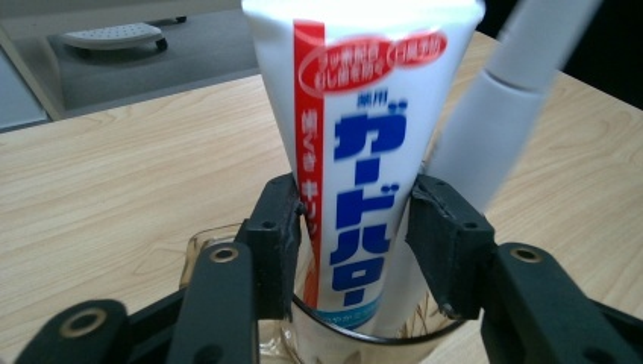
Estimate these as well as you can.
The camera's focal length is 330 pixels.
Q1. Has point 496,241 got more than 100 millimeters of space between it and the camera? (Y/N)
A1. Y.

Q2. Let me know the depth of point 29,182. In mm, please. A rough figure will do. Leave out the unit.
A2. 243

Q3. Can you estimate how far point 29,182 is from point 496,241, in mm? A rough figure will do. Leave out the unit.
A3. 343

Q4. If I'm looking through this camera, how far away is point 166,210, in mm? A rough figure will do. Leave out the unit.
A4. 233

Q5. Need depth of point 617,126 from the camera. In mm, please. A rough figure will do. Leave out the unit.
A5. 338

